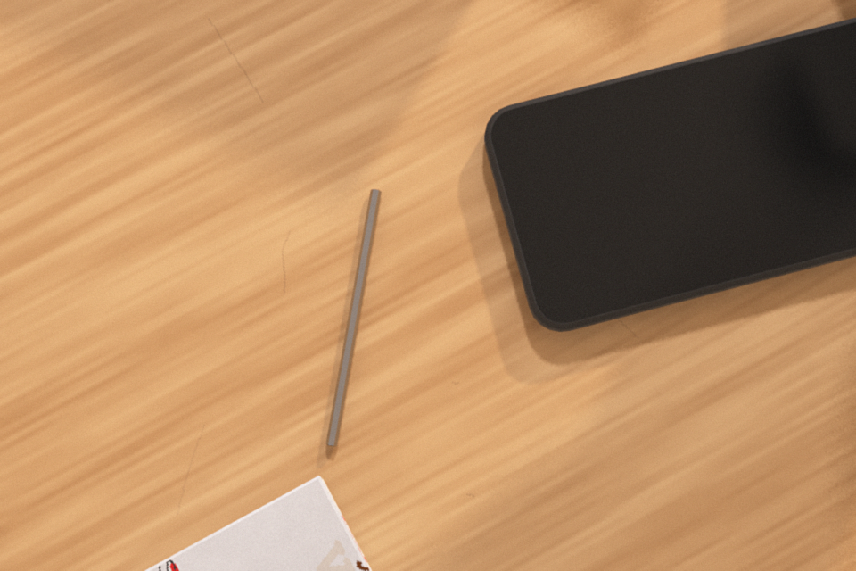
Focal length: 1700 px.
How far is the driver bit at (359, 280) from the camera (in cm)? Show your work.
True size ≈ 8.3 cm
Edges: (331, 445), (376, 189)
Size in pixels = √((376 − 331)² + (445 − 189)²) = 260 px
Distance = focal length × true size ÷ size in pixels = 1700 × 8.3 ÷ 260 = 54.3 cm
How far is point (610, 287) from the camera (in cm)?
53.7
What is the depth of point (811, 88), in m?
0.549
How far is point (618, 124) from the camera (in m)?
0.546
